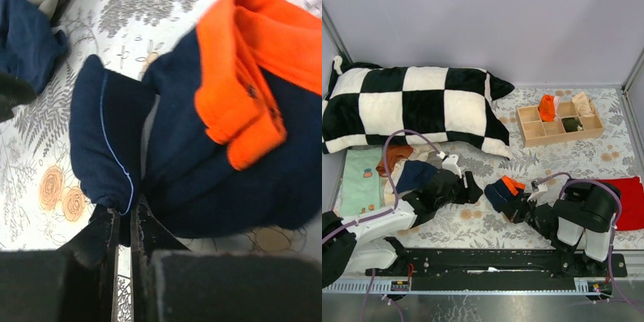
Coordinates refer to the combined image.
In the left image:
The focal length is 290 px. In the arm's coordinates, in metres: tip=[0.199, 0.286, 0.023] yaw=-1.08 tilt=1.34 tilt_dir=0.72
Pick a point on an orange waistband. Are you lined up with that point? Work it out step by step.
Orange waistband: pixel (255, 142)
Going straight down, the gripper lands at: (126, 199)
Gap right in the image ≈ 0.070 m
Gap up in the image ≈ 0.006 m
Image right, in the arm's axes = (cos(yaw), sin(yaw)) = (cos(-1.08), sin(-1.08)) = (0.471, -0.882)
Image up, in the arm's axes = (-sin(yaw), cos(yaw)) = (0.882, 0.471)
Move = gap right × image right + gap up × image up = 0.070 × (0.471, -0.882) + 0.006 × (0.882, 0.471) = (0.038, -0.059) m
Goal = tip + move = (0.199, 0.286) + (0.038, -0.059) = (0.237, 0.227) m
Distance to move = √(0.038² + (-0.059)²) = 0.070 m
Lined up (within 0.02 m)? 0.070 ≥ 0.02, so no
